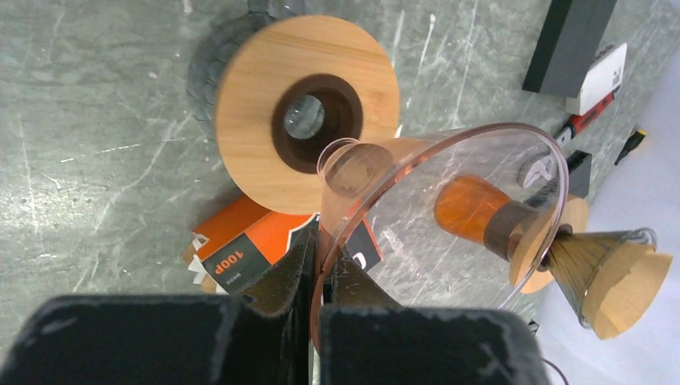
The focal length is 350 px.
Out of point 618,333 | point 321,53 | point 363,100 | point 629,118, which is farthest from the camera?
point 629,118

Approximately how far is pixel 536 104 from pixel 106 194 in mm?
529

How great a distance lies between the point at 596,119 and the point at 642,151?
0.229 m

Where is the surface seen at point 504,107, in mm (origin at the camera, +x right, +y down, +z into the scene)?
(221, -116, 459)

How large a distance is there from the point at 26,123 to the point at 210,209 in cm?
13.9

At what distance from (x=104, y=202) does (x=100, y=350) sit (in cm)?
28.4

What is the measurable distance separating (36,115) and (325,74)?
0.194m

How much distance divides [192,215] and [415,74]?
10.31 inches

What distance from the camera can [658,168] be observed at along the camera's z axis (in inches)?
27.50

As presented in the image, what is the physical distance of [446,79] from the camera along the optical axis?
38.7 centimetres

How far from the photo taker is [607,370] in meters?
0.766

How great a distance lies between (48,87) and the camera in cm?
22.2

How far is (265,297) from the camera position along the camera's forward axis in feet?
0.249

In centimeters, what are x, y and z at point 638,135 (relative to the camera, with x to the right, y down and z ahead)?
(62.2, -12.4, 71.1)

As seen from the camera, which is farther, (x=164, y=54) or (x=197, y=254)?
(x=197, y=254)

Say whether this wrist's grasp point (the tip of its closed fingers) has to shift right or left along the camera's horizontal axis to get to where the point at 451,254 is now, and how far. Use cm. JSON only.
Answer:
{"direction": "right", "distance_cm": 6.1}

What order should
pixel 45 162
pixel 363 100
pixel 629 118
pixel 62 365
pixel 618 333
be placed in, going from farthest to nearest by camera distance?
pixel 629 118, pixel 618 333, pixel 45 162, pixel 363 100, pixel 62 365

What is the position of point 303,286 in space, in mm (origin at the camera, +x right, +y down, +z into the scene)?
(-9, 23, 88)

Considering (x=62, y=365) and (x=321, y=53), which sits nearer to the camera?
(x=62, y=365)

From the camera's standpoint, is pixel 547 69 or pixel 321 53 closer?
pixel 321 53

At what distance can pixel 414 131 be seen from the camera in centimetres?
39.6

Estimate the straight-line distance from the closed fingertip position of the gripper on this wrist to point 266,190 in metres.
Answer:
0.074

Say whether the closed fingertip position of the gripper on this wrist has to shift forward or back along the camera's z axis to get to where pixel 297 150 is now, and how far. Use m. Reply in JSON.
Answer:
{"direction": "forward", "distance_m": 0.065}

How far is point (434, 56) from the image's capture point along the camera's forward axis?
0.366 meters

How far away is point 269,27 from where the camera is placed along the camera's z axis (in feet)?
0.567

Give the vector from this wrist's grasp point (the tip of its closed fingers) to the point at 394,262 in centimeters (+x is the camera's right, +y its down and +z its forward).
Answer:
(3.3, 1.6, 1.9)

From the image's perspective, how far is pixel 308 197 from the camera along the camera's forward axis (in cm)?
22.6
